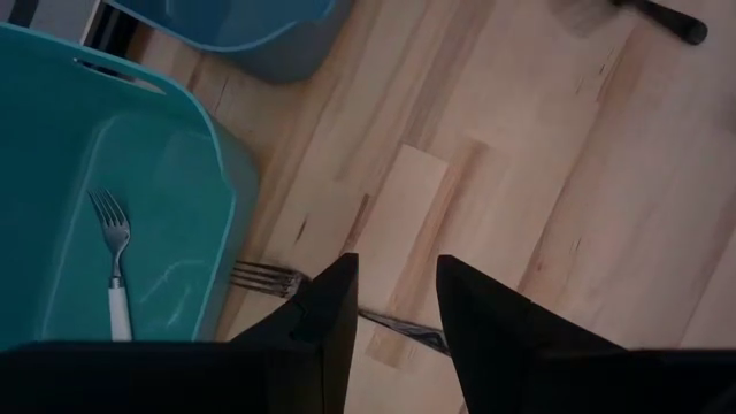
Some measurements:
**Question:** Looking through the wrist camera, do I go up or down to face the dark handle located at (683, 24) head-on? Reply in plain English.
**Answer:** In the camera picture, the jaws need to travel toward the dark handle located at (683, 24) by going up.

**Question:** Does the end effector need a leftward or rightward shift to align with the silver fork located at (113, 220)? Reply in plain English.
**Answer:** To center on the silver fork located at (113, 220), the arm must translate left.

**Question:** Camera view: the blue bin located at (274, 36) left or right of the gripper? Reply in plain English.
**Answer:** To center on the blue bin located at (274, 36), the arm must translate left.

**Question:** How far do the fingertips need to slide left or right to match up with the dark handle located at (683, 24)? Reply in plain English.
**Answer:** The lateral shift required before the jaws line up with the dark handle located at (683, 24) is 237mm right.

**Question:** How far in front of the end effector tip, along its axis, is the blue bin located at (274, 36)? Reply in plain English.
**Answer:** For the fingertips to be even with the blue bin located at (274, 36), the arm must advance 115mm.

**Question:** If the hand keeps moving straight where it points, how far until the fingertips are level with the dark handle located at (683, 24)? Reply in plain English.
**Answer:** The gripper's remaining advance to be level with the dark handle located at (683, 24) is 230mm.

**Question:** Report the depth value at the silver fork located at (113, 220). Reply in plain English.
**Answer:** The silver fork located at (113, 220) has a depth from the camera of 316mm.

